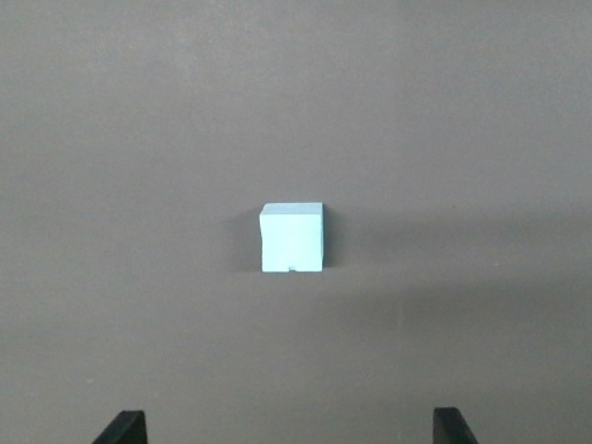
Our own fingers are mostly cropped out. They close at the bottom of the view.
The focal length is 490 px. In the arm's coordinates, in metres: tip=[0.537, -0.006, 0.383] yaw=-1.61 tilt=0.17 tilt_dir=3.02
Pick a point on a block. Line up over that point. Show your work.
Block: at (289, 225)
Going straight down, the gripper lands at: (317, 232)
Error right in the image ≈ -0.027 m
Error up in the image ≈ 0.007 m
Image right, in the arm's axes = (cos(yaw), sin(yaw)) = (cos(-1.61), sin(-1.61)) = (-0.039, -0.999)
Image up, in the arm's axes = (-sin(yaw), cos(yaw)) = (0.999, -0.039)
Move = error right · image right + error up · image up = -0.027 · (-0.039, -0.999) + 0.007 · (0.999, -0.039) = (0.008, 0.027) m
Target = tip + move = (0.537, -0.006) + (0.008, 0.027) = (0.545, 0.021) m
Length of the move = √(0.008² + 0.027²) = 0.028 m
Lined up to begin with (within 0.02 m)? 0.028 ≥ 0.02, so no
